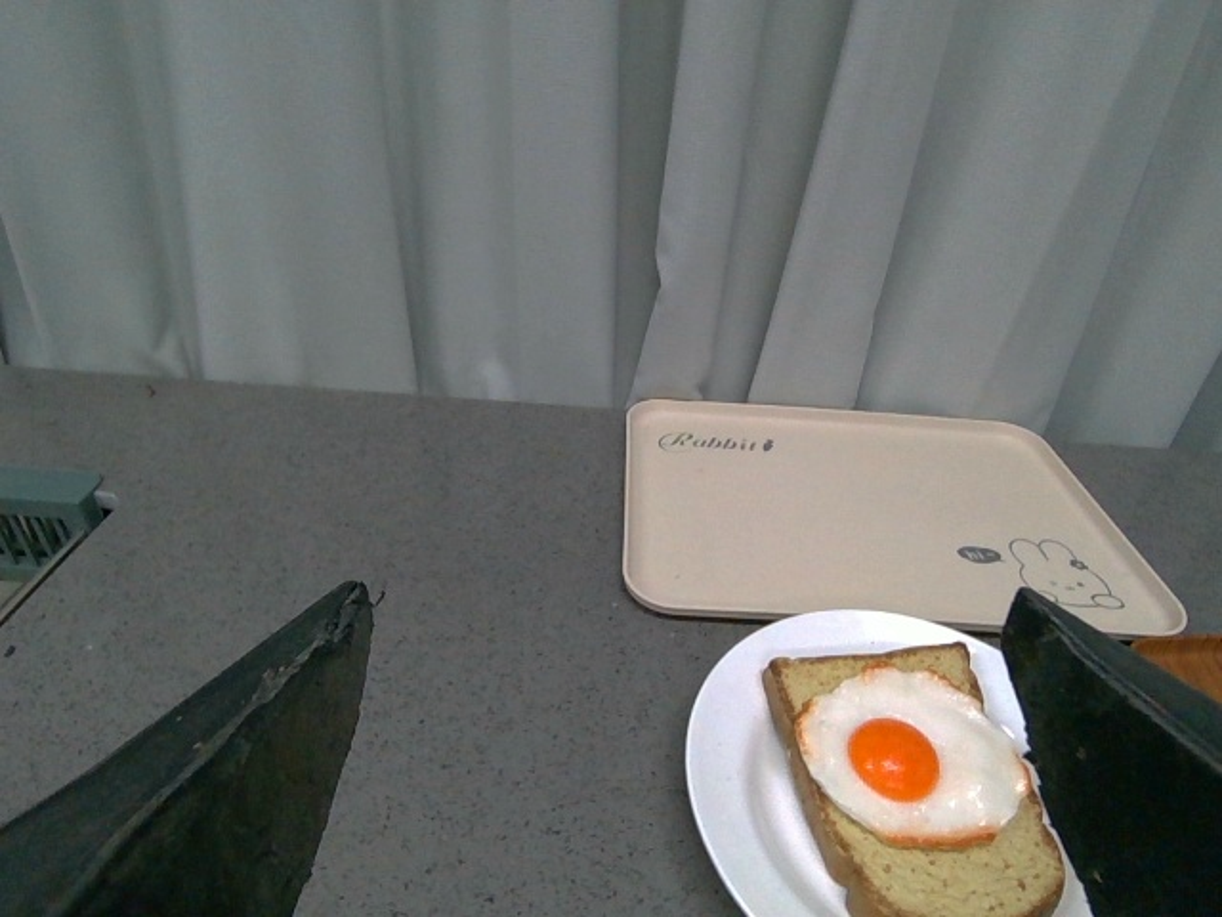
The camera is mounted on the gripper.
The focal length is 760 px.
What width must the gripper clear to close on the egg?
3.7 inches

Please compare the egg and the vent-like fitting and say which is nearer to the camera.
The egg

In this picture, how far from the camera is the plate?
14.7 inches

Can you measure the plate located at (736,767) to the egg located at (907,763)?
3.1 inches

